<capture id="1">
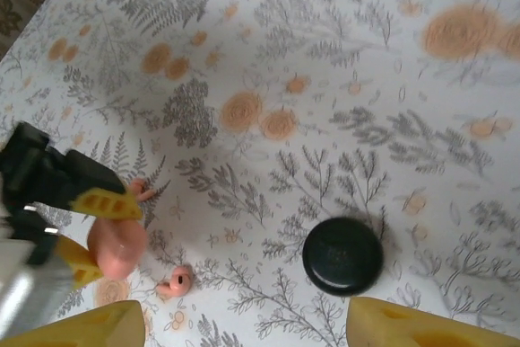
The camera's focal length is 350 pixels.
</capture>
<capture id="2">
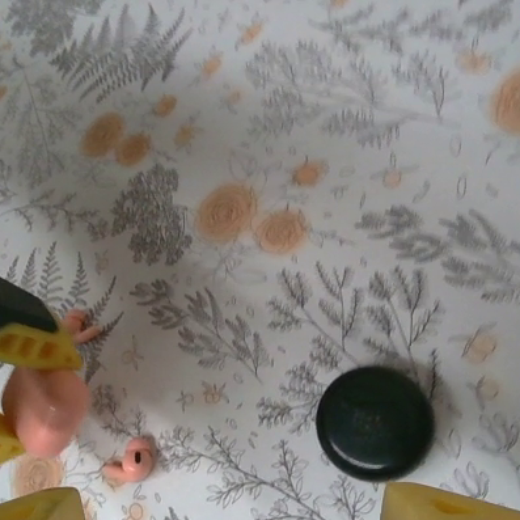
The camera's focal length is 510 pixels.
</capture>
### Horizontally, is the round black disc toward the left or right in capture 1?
right

